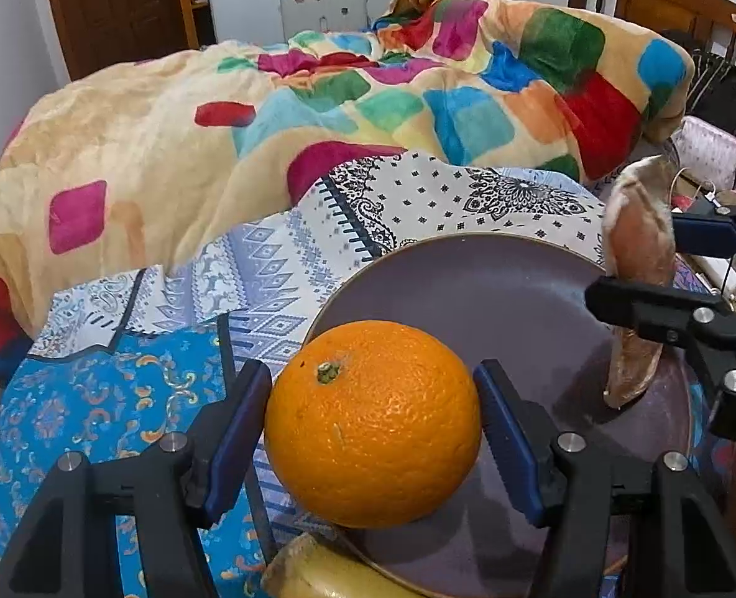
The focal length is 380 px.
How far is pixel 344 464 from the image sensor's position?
8.5 cm

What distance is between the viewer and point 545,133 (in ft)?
1.424

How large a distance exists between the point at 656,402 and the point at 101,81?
0.872 m

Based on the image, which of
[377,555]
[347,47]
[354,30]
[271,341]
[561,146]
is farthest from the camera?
[354,30]

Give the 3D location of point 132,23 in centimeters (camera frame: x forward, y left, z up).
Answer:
(150.7, 143.3, 160.6)

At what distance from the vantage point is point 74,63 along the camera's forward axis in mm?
1511

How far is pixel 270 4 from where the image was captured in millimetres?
1369

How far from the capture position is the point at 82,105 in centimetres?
42.0

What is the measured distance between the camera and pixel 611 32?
396mm

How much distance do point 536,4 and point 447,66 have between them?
245 mm

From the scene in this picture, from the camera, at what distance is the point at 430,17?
2.346 ft

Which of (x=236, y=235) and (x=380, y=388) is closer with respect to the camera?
(x=380, y=388)

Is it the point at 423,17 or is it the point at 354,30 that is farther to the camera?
the point at 354,30

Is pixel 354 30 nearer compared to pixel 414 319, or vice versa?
pixel 414 319

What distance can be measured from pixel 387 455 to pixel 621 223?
10.0cm

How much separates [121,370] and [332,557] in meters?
0.159

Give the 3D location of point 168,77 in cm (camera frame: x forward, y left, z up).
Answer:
(57.2, 38.9, 41.7)

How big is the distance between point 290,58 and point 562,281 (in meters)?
0.756

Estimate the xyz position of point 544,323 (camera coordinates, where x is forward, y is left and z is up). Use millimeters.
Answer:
(191, -95, -15)

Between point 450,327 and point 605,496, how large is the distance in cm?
14.1

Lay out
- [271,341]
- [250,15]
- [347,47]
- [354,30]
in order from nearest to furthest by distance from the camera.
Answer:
[271,341], [347,47], [354,30], [250,15]

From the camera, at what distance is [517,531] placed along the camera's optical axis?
0.128 meters

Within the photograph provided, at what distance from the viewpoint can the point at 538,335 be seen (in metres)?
0.188
